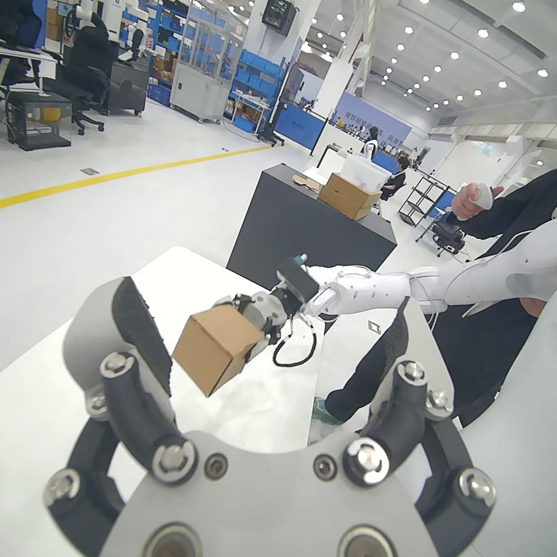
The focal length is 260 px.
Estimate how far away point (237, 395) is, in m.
0.585
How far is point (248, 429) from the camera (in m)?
0.537
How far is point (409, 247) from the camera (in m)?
4.379
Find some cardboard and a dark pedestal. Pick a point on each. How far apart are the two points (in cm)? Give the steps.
Cardboard: pixel (215, 341), depth ≈ 31.1 cm
Dark pedestal: pixel (287, 221), depth ≈ 127.1 cm
Gap across the image ≈ 41.6 cm
Depth gap = 127.1 - 31.1 = 96.0 cm
Distance = √(gap across the image² + depth gap²) = √(41.6² + 96.0²) = 104.6 cm
